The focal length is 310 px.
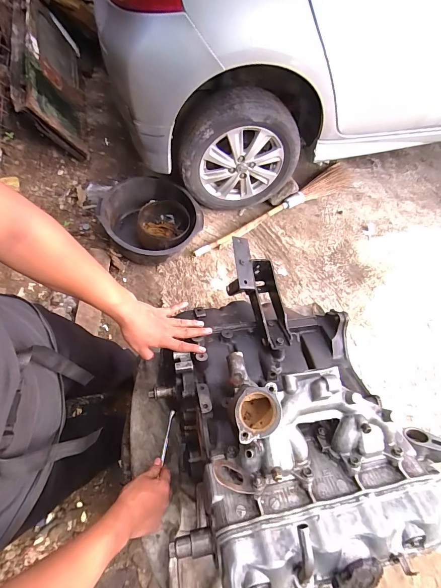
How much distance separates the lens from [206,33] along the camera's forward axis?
3.611 feet

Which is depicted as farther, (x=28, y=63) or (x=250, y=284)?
(x=28, y=63)

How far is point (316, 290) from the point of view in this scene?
153.4cm

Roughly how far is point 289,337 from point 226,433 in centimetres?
21.0

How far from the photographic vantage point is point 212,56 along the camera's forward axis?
3.224 feet

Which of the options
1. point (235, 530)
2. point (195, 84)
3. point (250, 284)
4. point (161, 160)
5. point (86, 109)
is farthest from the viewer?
point (86, 109)

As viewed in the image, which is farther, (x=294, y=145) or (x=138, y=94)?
(x=294, y=145)

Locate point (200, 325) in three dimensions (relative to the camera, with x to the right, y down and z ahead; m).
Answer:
(-0.040, 0.062, 0.611)

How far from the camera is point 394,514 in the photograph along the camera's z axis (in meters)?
0.42

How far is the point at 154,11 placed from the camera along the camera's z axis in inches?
37.80

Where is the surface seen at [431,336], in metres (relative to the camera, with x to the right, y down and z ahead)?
(0.936, 0.189, 1.397)

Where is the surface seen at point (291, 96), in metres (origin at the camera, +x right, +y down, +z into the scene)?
(0.325, -0.900, 1.433)

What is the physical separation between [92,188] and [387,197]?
1611 millimetres

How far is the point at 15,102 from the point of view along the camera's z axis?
1.34m

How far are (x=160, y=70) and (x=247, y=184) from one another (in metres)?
0.63

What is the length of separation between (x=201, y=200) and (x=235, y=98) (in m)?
0.49

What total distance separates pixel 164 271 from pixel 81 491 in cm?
90.7

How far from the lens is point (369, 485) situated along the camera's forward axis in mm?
441

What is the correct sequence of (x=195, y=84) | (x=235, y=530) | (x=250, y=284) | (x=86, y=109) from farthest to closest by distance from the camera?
1. (x=86, y=109)
2. (x=195, y=84)
3. (x=250, y=284)
4. (x=235, y=530)

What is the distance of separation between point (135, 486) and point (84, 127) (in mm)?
1809

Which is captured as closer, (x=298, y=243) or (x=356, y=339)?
(x=356, y=339)

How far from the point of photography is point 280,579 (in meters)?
0.37

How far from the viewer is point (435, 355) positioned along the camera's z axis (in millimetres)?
1365
